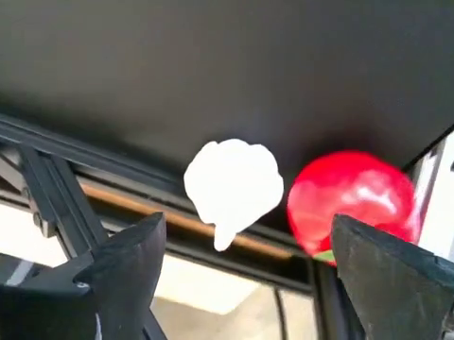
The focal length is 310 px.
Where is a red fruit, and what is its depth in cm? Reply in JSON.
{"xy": [347, 184], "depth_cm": 15.7}
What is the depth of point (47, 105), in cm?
19.5
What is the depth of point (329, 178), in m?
0.163
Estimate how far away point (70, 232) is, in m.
0.161
